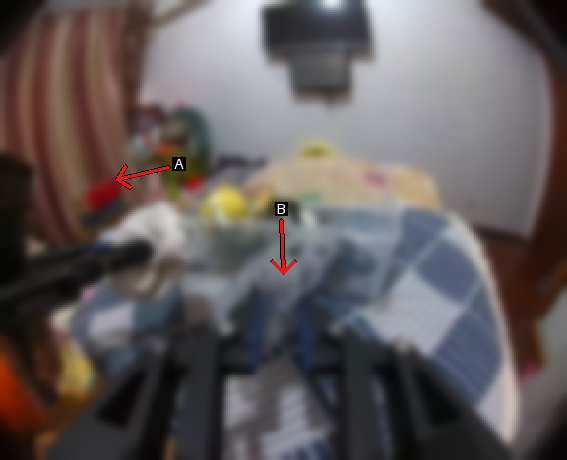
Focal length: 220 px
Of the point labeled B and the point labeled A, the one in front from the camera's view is the point labeled B.
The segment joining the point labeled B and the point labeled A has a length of 125.0 cm.
